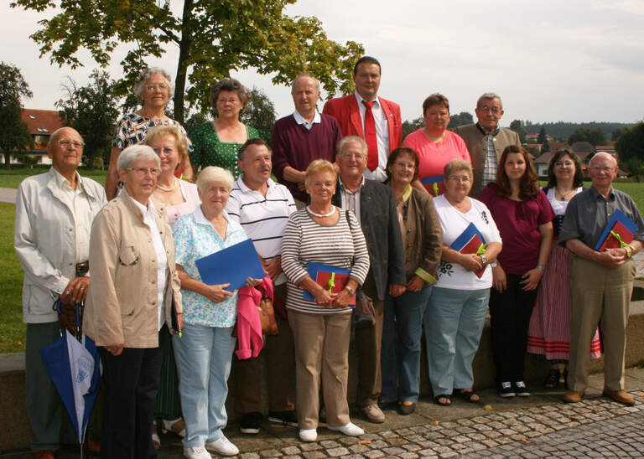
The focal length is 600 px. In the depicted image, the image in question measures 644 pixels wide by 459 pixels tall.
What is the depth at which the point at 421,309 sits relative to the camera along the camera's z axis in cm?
532

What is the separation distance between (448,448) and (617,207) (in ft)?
9.43

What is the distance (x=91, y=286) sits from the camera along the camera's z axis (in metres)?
3.51

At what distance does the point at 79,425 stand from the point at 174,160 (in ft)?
6.45

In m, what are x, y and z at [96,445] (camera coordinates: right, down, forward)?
(-1.62, 1.55, 4.32)

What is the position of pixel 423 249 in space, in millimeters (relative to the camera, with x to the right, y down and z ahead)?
(900, 174, 5312)

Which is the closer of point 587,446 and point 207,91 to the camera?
point 587,446

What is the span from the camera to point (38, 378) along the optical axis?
4.08m

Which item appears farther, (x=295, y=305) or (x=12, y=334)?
(x=12, y=334)

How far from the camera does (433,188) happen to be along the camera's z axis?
595cm

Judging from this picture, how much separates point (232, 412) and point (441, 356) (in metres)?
1.95

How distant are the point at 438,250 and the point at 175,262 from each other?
2.32 metres

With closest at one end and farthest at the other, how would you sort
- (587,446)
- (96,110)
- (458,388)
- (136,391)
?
(136,391) < (587,446) < (458,388) < (96,110)

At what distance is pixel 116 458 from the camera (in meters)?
3.70

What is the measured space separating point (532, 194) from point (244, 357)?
10.4 feet

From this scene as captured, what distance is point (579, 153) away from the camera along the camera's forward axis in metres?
6.24

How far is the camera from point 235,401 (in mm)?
4844

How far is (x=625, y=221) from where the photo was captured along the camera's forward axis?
558 cm

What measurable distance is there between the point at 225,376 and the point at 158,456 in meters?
0.73

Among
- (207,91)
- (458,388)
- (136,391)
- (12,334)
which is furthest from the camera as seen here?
(207,91)

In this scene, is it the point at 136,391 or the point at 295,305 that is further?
the point at 295,305

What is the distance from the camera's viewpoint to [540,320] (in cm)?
597

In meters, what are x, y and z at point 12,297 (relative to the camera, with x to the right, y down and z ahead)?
(-4.41, 0.98, 8.59)
